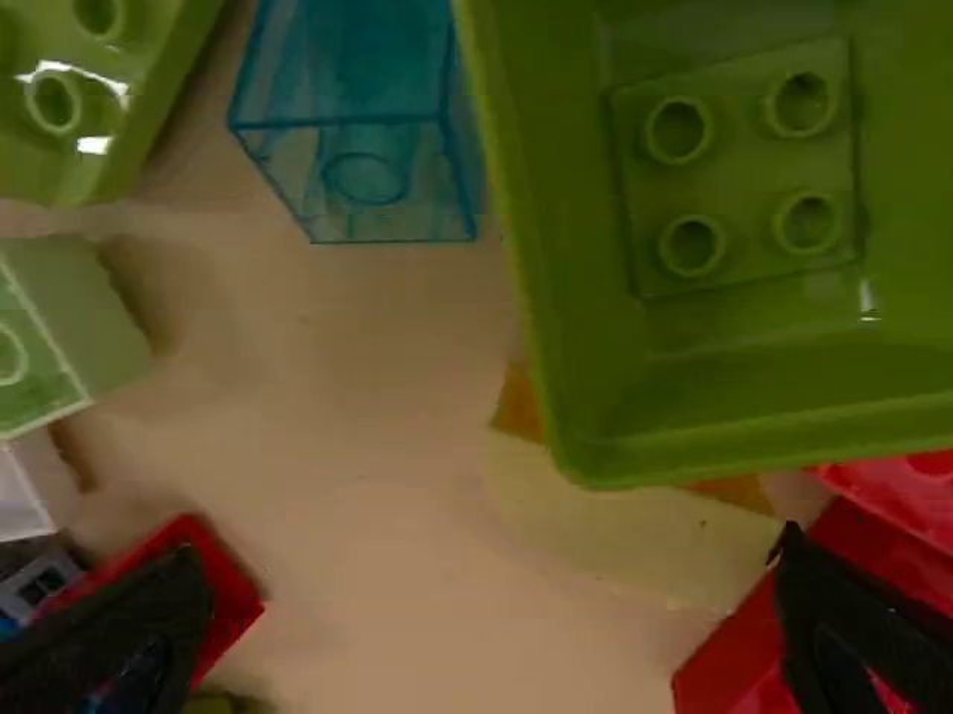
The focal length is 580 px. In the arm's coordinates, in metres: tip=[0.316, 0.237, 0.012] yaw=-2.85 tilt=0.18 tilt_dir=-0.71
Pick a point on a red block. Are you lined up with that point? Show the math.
Red block: at (733, 676)
Where the gripper would land: (506, 470)
Gap right in the picture ≈ 0.050 m
Gap up in the picture ≈ -0.040 m
Picture right, in the arm's axes = (cos(yaw), sin(yaw)) = (cos(-2.85), sin(-2.85)) = (-0.958, -0.287)
Picture up, in the arm's axes = (-sin(yaw), cos(yaw)) = (0.287, -0.958)
Move = gap right × picture right + gap up × picture up = 0.050 × (-0.958, -0.287) + (-0.040) × (0.287, -0.958) = (-0.059, 0.024) m
Goal = tip + move = (0.316, 0.237) + (-0.059, 0.024) = (0.257, 0.261) m
Length of the move = √((-0.059)² + 0.024²) = 0.064 m
Lined up (within 0.02 m)? 0.064 ≥ 0.02, so no
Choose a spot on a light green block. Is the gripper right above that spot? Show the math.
Light green block: at (75, 345)
Where the gripper would land: (506, 470)
Gap right in the picture ≈ -0.079 m
Gap up in the picture ≈ 0.033 m
Picture right, in the arm's axes = (cos(yaw), sin(yaw)) = (cos(-2.85), sin(-2.85)) = (-0.958, -0.287)
Picture up, in the arm's axes = (-sin(yaw), cos(yaw)) = (0.287, -0.958)
Move = gap right × picture right + gap up × picture up = -0.079 × (-0.958, -0.287) + 0.033 × (0.287, -0.958) = (0.085, -0.009) m
Goal = tip + move = (0.316, 0.237) + (0.085, -0.009) = (0.401, 0.228) m
Length of the move = √(0.085² + (-0.009)²) = 0.085 m
Lined up (within 0.02 m)? 0.085 ≥ 0.02, so no
